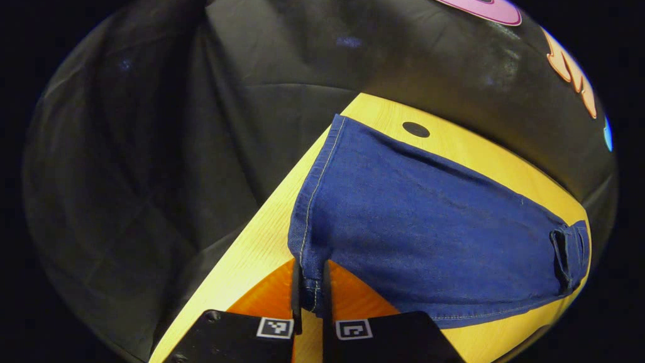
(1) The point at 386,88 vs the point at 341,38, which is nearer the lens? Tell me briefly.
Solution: The point at 341,38, I think.
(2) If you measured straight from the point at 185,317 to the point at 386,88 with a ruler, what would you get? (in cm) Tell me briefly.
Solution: Straight line: 48.5 centimeters.
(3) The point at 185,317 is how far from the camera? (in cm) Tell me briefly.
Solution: I'd estimate 9.4 centimeters.
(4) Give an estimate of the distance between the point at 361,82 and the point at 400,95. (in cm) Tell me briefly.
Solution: Estimated: 8.6 centimeters.
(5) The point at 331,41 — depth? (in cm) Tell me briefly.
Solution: I'd say 29.0 centimeters.
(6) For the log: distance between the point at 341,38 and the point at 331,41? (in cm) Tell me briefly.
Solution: ~2.0 centimeters
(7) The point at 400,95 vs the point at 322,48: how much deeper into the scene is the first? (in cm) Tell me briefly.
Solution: The gap is 5.9 centimeters.
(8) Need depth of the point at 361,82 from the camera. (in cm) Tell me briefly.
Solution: The point at 361,82 sits about 34.6 centimeters away.
